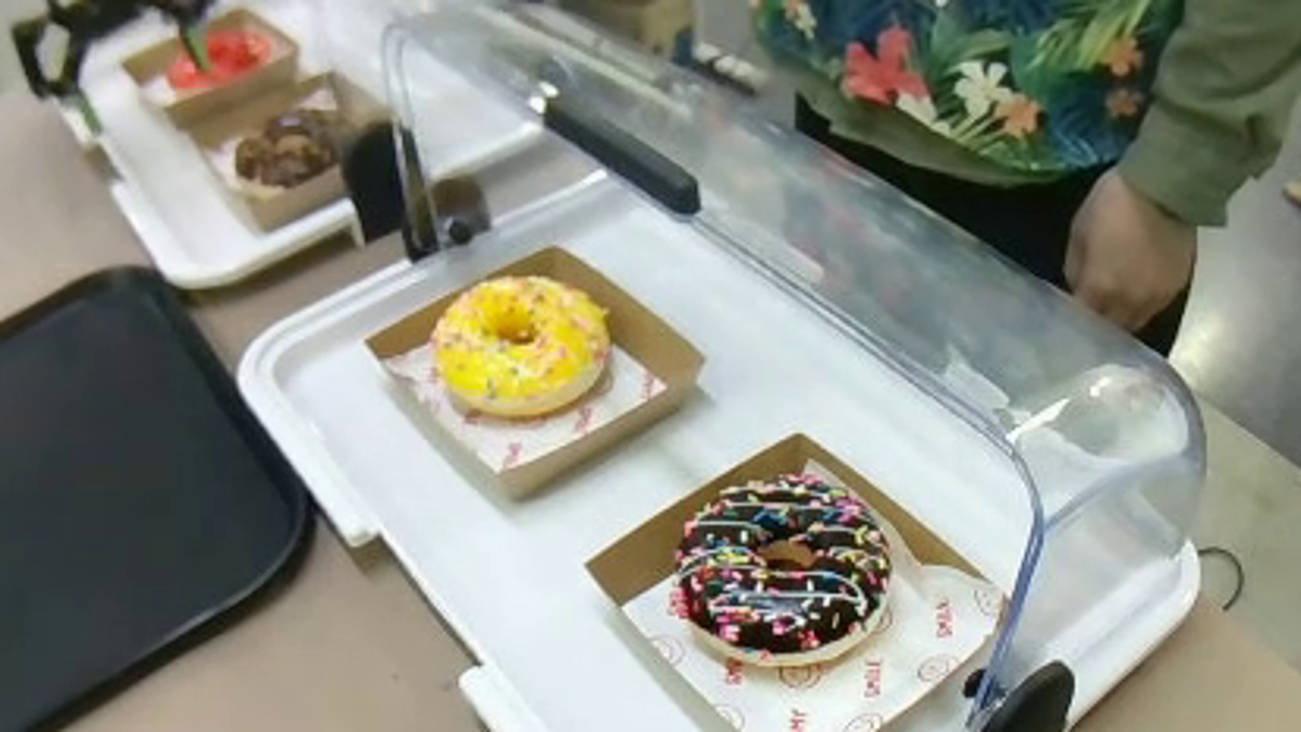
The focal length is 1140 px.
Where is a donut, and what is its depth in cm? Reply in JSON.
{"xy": [787, 567], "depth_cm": 47.8}
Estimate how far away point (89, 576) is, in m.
0.536
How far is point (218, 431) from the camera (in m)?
0.592
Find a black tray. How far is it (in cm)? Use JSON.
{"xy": [67, 497], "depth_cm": 57.3}
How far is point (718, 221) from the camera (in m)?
0.390
